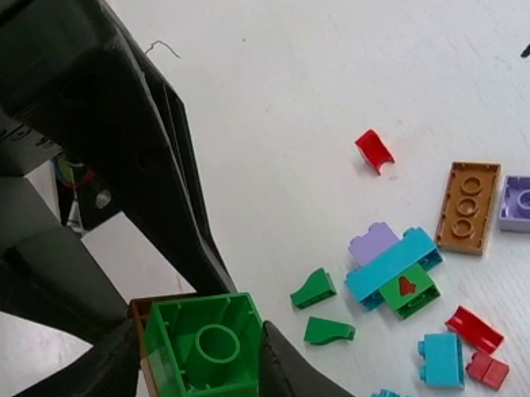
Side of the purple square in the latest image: right.
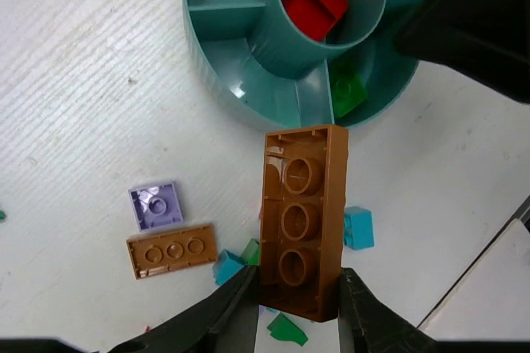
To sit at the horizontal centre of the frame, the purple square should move right.
